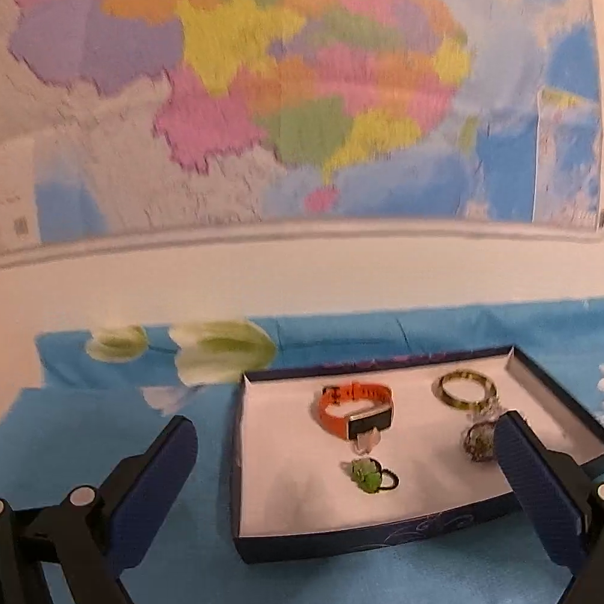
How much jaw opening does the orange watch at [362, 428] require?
0.063 m
